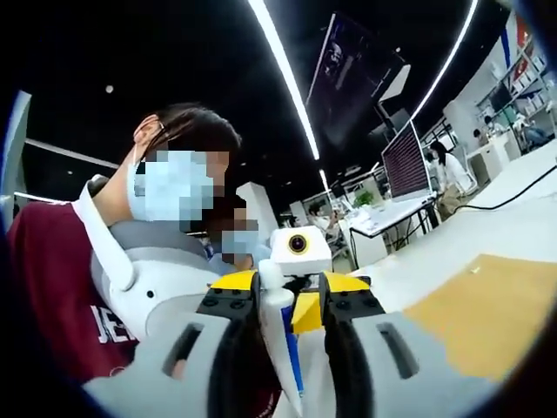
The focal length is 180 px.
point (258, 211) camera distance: 443.6 centimetres
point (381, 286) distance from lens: 34.2 centimetres
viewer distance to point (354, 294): 7.9 centimetres
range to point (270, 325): 8.8 centimetres
